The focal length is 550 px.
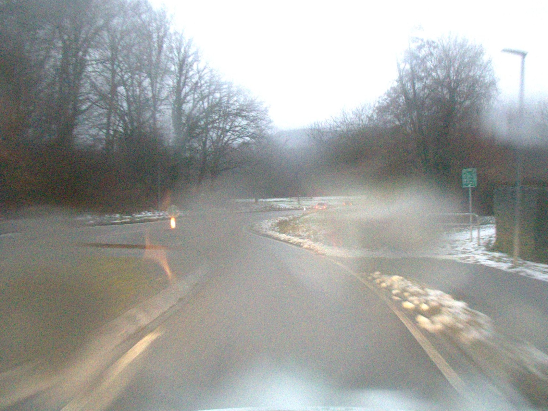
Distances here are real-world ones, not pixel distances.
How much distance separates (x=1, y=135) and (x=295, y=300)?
91.4 ft

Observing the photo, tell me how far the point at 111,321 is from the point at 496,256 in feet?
41.0

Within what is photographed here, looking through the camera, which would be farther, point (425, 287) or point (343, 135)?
point (343, 135)

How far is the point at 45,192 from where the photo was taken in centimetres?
3679

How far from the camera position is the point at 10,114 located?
100 ft

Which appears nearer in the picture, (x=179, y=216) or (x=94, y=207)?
(x=179, y=216)

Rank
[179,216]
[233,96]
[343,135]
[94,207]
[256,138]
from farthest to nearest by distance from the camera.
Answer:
[256,138] > [233,96] > [343,135] > [94,207] > [179,216]

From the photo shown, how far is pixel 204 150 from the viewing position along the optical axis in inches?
2804

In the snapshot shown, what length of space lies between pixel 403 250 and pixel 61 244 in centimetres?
1159

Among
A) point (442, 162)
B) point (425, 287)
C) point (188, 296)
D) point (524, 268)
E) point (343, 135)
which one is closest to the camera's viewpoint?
point (188, 296)

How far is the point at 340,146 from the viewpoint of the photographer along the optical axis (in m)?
48.7

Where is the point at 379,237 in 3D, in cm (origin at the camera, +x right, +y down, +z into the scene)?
(458, 131, 2398)

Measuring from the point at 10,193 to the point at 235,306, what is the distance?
94.2 feet

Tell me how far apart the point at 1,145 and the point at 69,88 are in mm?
11853

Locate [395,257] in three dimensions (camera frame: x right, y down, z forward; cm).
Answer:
(374, 153, 1696)

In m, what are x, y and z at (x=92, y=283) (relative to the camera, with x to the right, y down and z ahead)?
(-3.09, 1.26, 9.47)

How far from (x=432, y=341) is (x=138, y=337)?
3527 mm

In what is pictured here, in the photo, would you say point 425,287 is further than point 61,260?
No

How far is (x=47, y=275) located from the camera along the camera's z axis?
10.4 meters

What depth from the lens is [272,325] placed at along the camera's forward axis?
724 cm

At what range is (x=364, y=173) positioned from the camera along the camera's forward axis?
4897 cm

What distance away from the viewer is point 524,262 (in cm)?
1485

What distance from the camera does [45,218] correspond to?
36.0 m
